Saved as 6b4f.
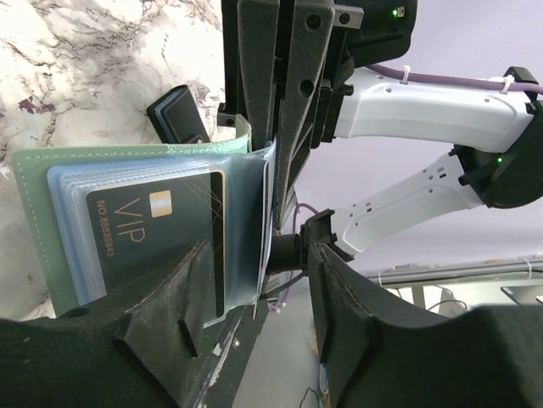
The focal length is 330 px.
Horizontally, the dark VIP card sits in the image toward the left.
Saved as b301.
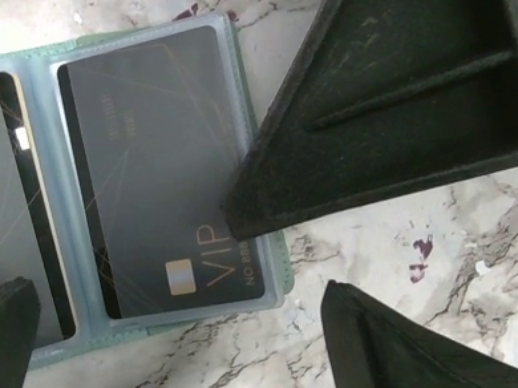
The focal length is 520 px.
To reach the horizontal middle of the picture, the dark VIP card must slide right.
